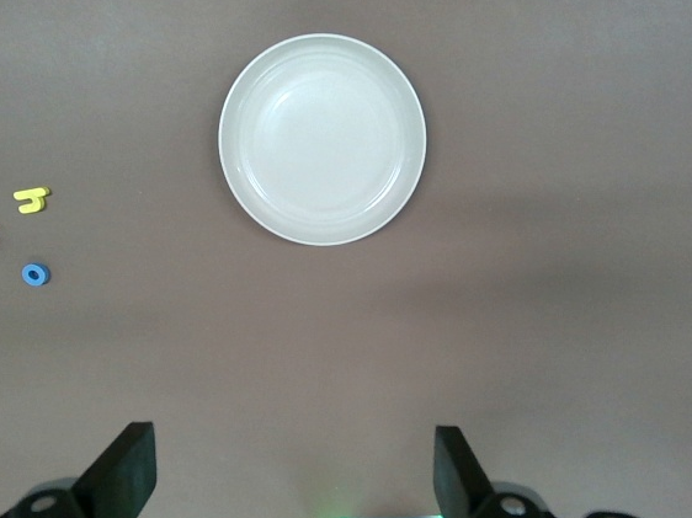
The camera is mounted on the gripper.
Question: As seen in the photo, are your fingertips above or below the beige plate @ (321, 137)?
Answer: below

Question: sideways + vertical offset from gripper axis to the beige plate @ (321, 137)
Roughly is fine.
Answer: right by 1 cm, up by 15 cm

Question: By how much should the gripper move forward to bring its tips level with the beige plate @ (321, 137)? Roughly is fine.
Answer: 33 cm

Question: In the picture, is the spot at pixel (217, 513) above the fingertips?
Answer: no

